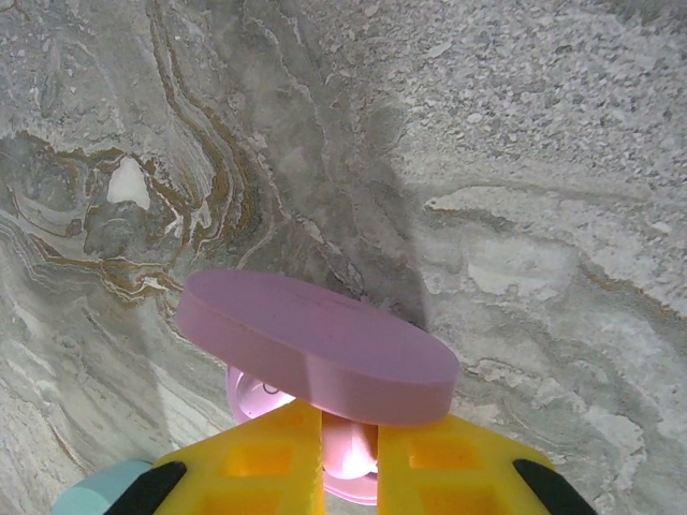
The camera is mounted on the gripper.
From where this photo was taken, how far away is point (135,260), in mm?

Roughly 151 millimetres.

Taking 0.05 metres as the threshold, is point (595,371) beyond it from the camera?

yes

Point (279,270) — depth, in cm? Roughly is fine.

Around 13 centimetres.

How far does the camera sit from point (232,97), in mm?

132 millimetres.

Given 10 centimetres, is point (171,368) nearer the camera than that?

no

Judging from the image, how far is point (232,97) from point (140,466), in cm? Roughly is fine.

Best guess: 13 centimetres.

